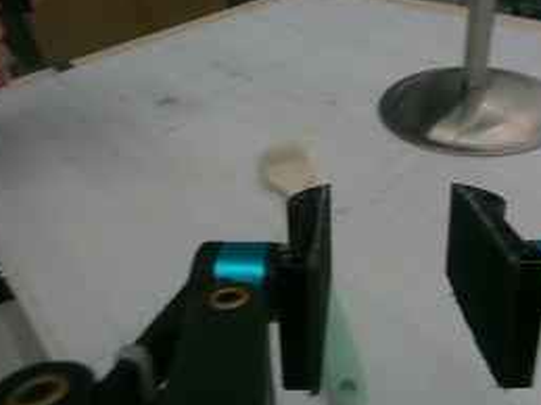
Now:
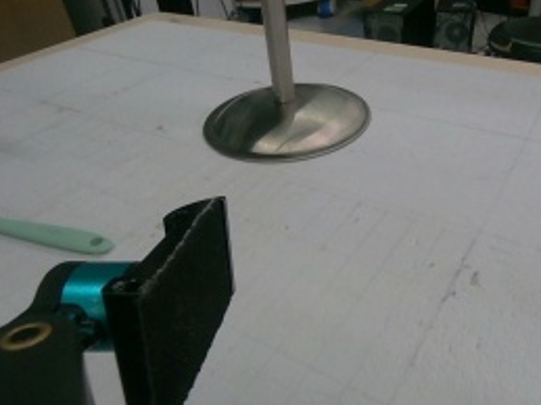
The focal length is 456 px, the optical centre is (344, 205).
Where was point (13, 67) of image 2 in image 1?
[189, 30]
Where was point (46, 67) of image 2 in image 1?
[219, 32]
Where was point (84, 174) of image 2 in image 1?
[260, 143]
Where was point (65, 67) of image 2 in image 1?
[236, 33]
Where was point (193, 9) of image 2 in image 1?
out of view
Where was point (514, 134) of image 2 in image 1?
out of view
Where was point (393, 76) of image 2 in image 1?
out of view
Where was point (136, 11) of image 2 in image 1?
out of view
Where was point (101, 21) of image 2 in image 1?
out of view
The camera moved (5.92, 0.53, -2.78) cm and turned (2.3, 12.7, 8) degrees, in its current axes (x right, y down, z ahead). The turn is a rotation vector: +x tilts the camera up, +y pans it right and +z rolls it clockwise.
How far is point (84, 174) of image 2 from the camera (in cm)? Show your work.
Same point in image 1: (260, 143)
Lens distortion: small
Corrected for the turn = (260, 143) rotated by (-2.3, -12.7, -8) degrees = (143, 178)
Parallax in x = 143 - 84 = 59 px
Pixels from centre = 143 - 344 = -201 px
Depth = (focal length * move right - pixels from centre * move ahead) / parallax = (456 * 5.92 - (-201) * (-2.78)) / 59 = (2699.52 - 558.78) / 59 = 2140.74 / 59 = 36.3 cm
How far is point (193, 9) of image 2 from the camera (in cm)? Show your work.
Same point in image 1: out of view, so can't triangulate
Estimated depth ~ 153.8 cm
